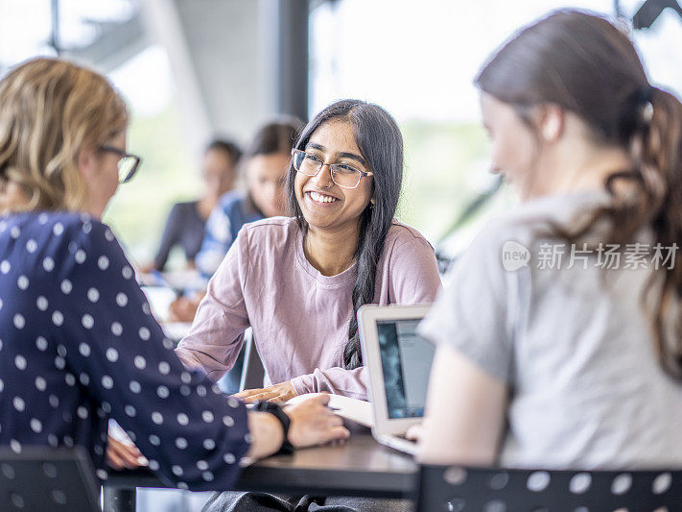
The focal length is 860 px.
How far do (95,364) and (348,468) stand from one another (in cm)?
42

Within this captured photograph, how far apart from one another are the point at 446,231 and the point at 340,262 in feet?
12.0

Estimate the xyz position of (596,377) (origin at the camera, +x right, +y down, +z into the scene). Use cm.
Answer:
(32, 15, 108)

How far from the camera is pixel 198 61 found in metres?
6.73

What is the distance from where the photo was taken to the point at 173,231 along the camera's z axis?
5129mm

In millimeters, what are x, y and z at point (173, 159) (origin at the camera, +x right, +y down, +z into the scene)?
(-1350, -771, 6863)

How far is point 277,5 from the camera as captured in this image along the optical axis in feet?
17.1

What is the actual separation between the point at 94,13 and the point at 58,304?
5257 millimetres

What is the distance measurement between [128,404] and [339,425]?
0.40m

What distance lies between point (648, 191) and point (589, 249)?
0.12 m

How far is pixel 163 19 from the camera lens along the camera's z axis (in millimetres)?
6640

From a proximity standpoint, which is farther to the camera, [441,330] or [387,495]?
[387,495]

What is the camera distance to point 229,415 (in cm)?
134

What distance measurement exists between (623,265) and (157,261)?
422 centimetres

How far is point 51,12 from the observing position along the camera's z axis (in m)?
5.61

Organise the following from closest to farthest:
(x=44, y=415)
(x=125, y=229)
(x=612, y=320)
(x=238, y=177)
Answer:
(x=612, y=320), (x=44, y=415), (x=238, y=177), (x=125, y=229)

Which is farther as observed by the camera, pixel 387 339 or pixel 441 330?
pixel 387 339

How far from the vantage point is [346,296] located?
194 centimetres

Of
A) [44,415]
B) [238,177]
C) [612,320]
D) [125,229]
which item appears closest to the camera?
[612,320]

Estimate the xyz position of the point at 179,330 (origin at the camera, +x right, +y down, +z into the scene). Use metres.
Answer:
(-0.56, 0.26, 2.96)

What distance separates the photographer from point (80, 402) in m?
1.34

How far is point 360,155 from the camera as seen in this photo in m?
2.00
